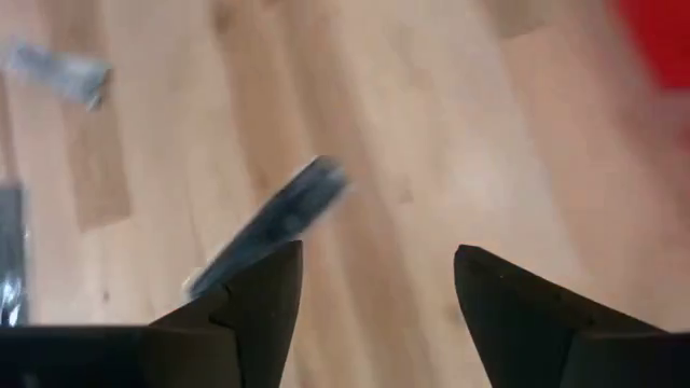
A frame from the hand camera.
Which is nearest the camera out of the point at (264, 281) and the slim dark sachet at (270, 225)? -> the point at (264, 281)
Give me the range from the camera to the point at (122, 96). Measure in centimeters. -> about 26.0 centimeters
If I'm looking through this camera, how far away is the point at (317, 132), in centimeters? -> about 23.1 centimeters
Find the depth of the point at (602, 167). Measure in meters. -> about 0.199 meters
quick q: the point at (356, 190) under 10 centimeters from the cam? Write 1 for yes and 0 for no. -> 0
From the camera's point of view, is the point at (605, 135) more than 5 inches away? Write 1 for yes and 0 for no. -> 1
